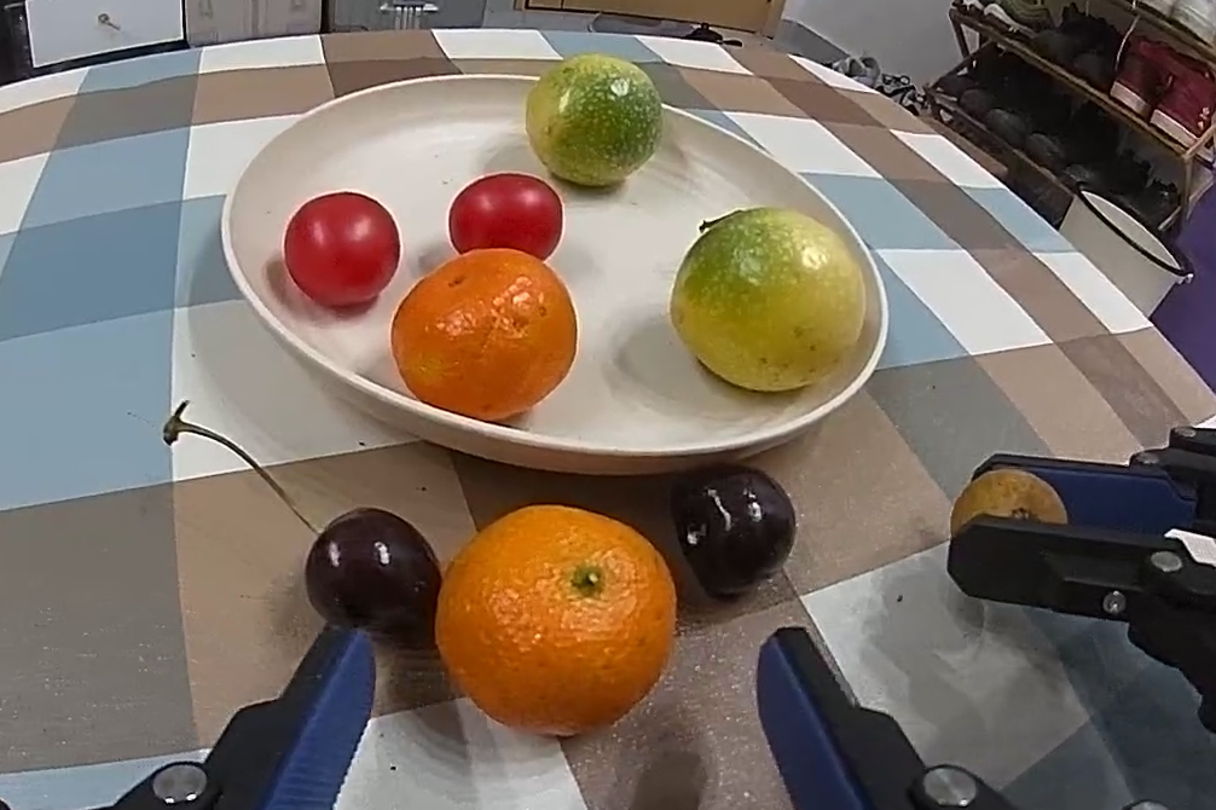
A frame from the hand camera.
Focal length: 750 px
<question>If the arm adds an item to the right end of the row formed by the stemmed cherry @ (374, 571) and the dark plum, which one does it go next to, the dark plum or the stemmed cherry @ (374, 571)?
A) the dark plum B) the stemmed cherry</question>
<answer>A</answer>
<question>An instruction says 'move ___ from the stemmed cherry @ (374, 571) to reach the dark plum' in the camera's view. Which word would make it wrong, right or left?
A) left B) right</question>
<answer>A</answer>
